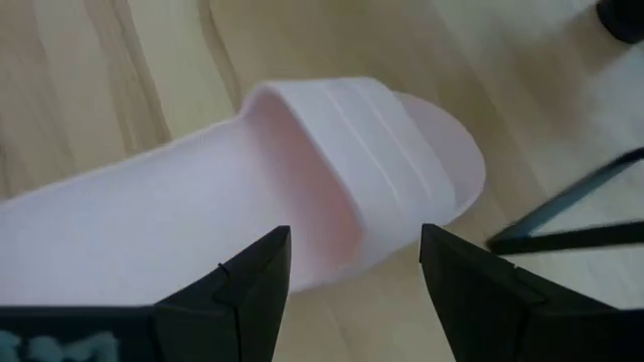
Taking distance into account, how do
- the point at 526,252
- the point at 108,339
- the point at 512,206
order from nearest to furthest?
the point at 108,339 < the point at 526,252 < the point at 512,206

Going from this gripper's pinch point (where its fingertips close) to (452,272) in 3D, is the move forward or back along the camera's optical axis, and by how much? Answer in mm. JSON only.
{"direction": "back", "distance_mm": 26}

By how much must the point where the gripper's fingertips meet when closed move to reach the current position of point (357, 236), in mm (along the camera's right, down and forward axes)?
(3, 2, 16)

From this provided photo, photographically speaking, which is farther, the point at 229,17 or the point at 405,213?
the point at 229,17

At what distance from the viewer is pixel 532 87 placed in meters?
0.284

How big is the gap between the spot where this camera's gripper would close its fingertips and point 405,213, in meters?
0.038

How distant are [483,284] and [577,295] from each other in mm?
16

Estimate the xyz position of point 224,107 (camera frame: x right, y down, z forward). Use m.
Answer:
(-0.059, -0.045, 0.193)

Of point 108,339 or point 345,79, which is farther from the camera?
point 345,79

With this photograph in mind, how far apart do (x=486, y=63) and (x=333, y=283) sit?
0.229 metres

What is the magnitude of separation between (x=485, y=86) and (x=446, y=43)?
49 mm

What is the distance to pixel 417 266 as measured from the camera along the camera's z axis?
195mm

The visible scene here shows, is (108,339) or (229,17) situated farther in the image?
(229,17)

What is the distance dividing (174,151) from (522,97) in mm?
276

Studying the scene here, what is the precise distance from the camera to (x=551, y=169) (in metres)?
0.256

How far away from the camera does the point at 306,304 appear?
0.170 meters

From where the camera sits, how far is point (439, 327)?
0.611 feet

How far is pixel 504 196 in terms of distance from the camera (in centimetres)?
23.3

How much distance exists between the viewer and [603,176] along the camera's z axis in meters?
0.269

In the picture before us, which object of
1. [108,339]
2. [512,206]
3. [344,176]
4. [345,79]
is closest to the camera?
[108,339]

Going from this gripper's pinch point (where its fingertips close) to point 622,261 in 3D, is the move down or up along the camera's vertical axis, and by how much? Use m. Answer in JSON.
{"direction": "down", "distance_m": 0.040}

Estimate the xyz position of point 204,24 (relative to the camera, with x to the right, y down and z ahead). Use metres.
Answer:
(-0.076, -0.102, 0.208)

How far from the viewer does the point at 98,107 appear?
0.565 feet

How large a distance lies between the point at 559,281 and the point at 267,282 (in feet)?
0.751

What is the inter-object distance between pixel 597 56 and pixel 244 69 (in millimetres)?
358

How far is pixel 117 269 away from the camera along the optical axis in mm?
148

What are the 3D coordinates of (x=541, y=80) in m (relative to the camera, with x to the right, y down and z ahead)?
(0.197, -0.092, 0.291)
